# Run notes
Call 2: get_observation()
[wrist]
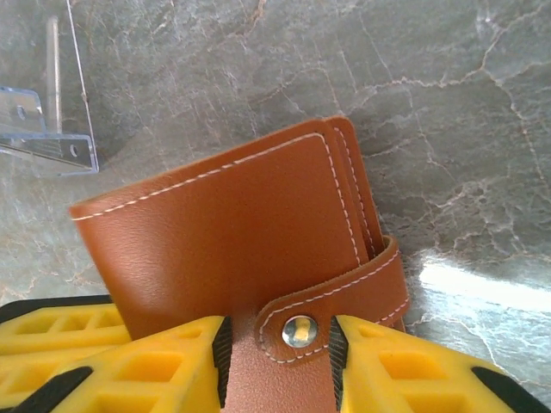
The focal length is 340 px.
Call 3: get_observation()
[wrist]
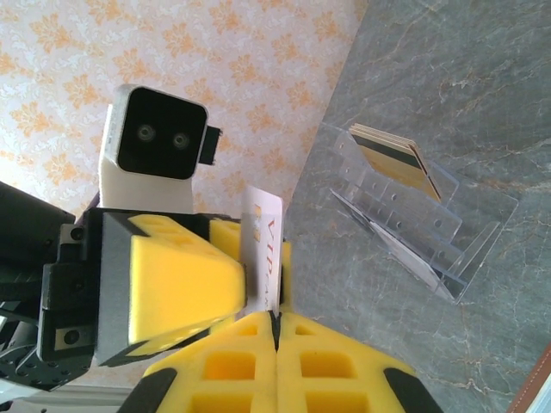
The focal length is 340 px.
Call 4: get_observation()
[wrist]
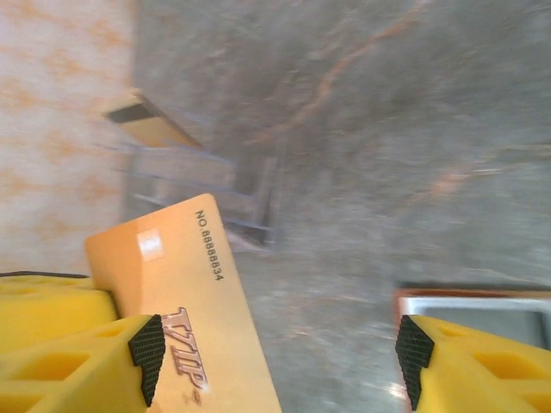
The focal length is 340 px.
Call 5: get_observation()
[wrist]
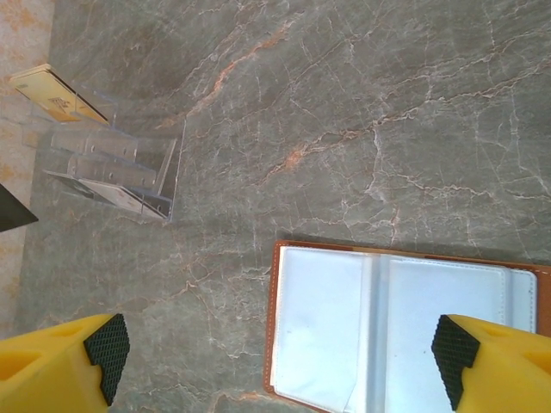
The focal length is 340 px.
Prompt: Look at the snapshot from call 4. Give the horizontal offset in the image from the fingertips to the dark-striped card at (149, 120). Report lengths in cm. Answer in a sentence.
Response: The side-to-side move that centers the gripper on the dark-striped card at (149, 120) is 8.7 cm to the left.

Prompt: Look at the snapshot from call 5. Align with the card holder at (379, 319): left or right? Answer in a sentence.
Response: Relative to the gripper, the card holder at (379, 319) is on the right.

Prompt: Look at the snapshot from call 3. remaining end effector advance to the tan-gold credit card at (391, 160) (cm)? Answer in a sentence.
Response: Along where the gripper points, the separation between its tips and the tan-gold credit card at (391, 160) is 18.6 cm.

